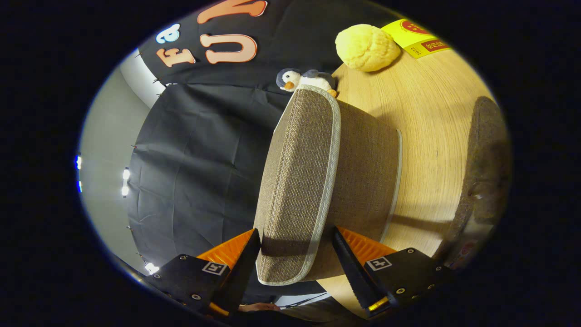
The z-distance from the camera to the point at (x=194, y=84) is 30.6 in.
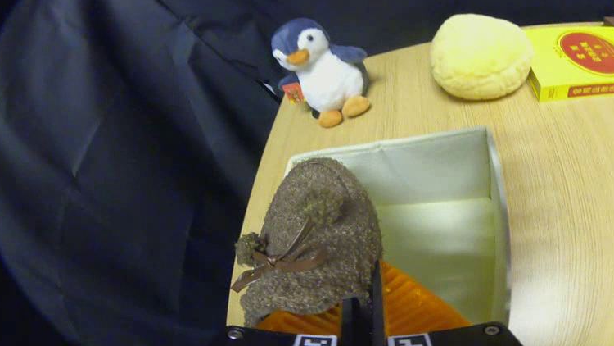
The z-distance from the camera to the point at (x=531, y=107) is 11.4 in.
